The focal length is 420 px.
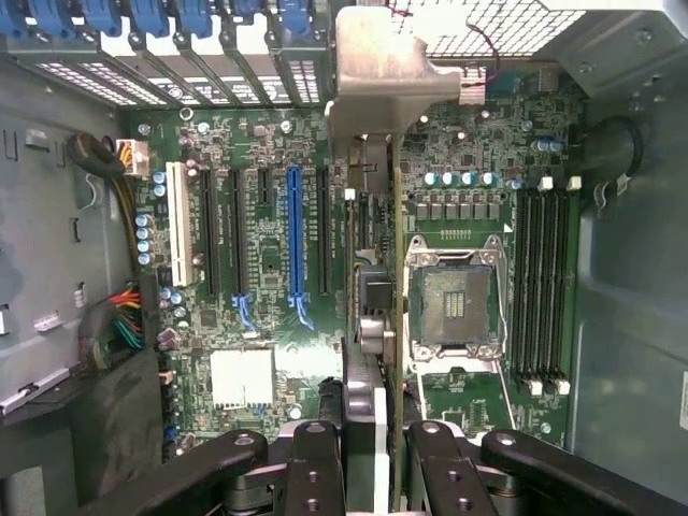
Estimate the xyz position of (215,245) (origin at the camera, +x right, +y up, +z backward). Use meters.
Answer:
(-0.091, 0.012, -0.302)

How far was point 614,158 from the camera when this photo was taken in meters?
0.266

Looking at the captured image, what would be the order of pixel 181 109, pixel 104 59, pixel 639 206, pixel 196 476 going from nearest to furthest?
1. pixel 196 476
2. pixel 104 59
3. pixel 639 206
4. pixel 181 109

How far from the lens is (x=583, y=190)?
29.9 cm

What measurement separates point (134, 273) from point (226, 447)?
0.247 metres

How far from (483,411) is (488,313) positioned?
7.7cm

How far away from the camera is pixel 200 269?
0.306 metres

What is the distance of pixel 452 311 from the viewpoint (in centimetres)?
31.2

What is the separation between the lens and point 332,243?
0.304 m

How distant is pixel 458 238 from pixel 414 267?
3.8 centimetres

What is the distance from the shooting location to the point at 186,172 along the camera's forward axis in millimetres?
296

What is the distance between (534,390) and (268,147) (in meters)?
0.257

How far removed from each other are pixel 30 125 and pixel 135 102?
0.077m

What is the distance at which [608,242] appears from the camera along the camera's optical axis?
0.276 m

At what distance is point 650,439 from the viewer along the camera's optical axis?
237 millimetres

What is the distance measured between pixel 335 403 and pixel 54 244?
7.55 inches

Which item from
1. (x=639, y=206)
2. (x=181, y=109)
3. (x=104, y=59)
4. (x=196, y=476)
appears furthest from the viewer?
(x=181, y=109)

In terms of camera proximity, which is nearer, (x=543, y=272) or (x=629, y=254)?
(x=629, y=254)

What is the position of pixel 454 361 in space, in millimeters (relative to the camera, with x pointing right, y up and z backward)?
(81, -72, -308)

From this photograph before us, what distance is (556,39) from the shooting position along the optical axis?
0.229 m

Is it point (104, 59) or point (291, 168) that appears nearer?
point (104, 59)

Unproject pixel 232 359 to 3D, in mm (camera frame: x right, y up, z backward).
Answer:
(-81, -71, -311)

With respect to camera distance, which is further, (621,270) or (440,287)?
(440,287)
